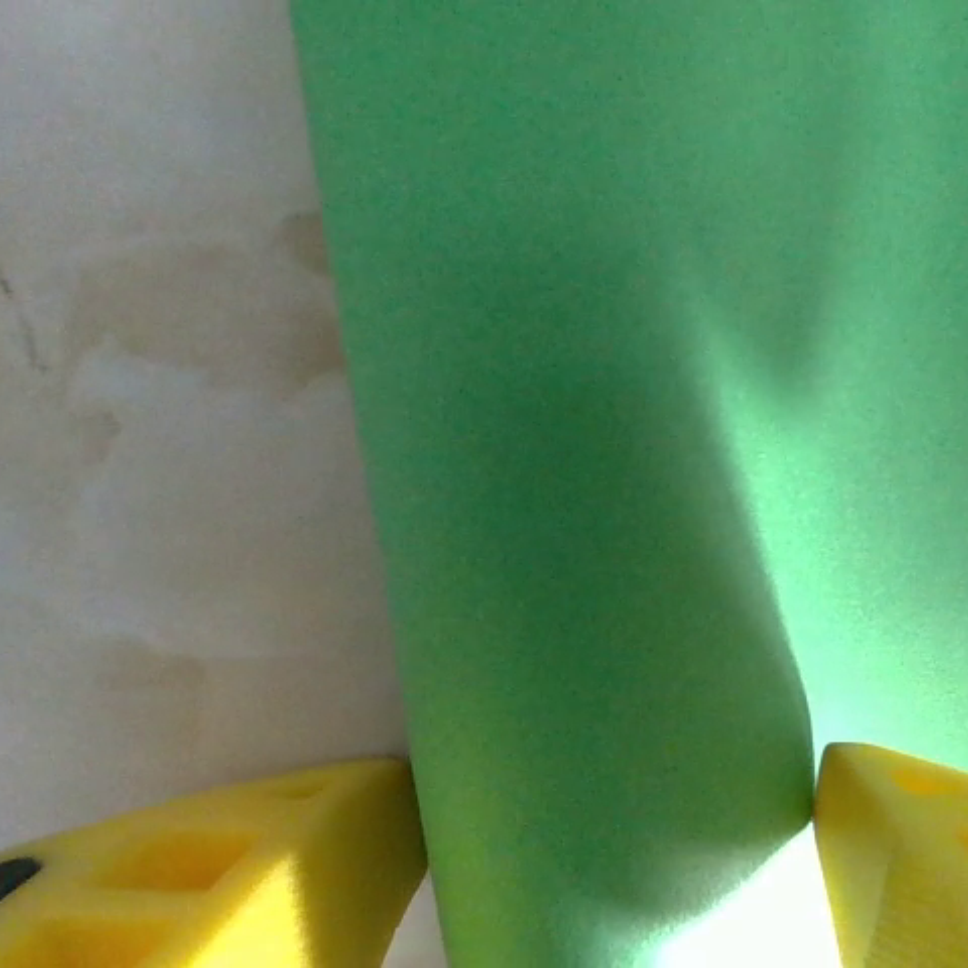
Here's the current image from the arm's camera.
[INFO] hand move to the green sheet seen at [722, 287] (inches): right by 0.4, then up by 2.2, then forward by 0.4
